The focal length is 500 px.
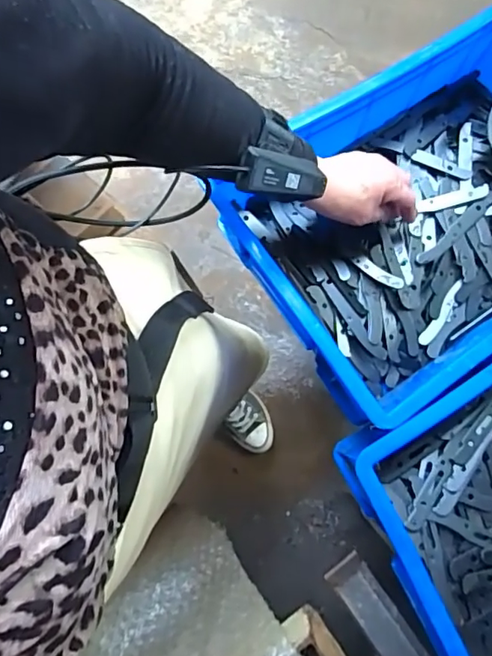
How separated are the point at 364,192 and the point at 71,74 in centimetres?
31.7

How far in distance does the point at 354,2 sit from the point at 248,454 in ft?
4.106

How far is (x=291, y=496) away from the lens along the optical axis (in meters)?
1.189

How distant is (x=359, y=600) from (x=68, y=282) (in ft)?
1.328

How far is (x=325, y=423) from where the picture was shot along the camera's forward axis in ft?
3.883

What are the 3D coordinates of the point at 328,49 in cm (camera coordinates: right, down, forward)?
(23.9, -80.5, 133.6)

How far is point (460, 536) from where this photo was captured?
0.499m

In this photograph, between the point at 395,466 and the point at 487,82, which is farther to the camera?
the point at 487,82

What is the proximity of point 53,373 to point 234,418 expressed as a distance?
0.988 metres

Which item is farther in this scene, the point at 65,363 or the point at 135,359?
the point at 135,359

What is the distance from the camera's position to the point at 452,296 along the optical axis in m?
0.553

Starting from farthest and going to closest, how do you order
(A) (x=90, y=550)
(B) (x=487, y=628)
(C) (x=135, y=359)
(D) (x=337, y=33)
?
1. (D) (x=337, y=33)
2. (B) (x=487, y=628)
3. (C) (x=135, y=359)
4. (A) (x=90, y=550)

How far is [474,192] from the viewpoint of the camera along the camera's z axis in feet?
1.795

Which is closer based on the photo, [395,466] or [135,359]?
[135,359]

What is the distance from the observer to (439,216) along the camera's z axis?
1.823 ft

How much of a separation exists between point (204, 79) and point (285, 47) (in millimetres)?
1248

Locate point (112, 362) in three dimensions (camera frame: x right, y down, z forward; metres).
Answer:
(-0.073, 0.016, 0.293)

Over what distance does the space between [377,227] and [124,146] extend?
1.020 feet

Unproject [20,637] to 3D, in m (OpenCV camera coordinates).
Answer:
(-0.071, 0.096, 0.181)

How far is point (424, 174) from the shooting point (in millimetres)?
567

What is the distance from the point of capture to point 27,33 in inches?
6.64

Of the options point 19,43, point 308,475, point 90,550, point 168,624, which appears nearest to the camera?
point 19,43

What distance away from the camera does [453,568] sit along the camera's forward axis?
49.0 cm
